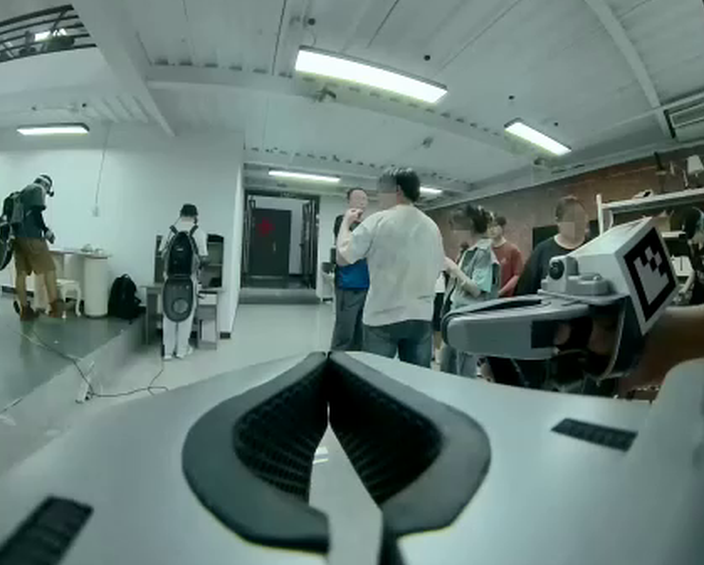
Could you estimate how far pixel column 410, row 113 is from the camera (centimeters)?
238.4 cm

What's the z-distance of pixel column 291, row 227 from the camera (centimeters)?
476.3 cm

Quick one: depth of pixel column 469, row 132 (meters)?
2.750 m

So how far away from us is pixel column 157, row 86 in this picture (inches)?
59.0 in

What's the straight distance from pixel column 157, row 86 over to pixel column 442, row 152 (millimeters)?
3890 mm

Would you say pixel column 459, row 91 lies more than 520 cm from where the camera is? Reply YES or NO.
NO

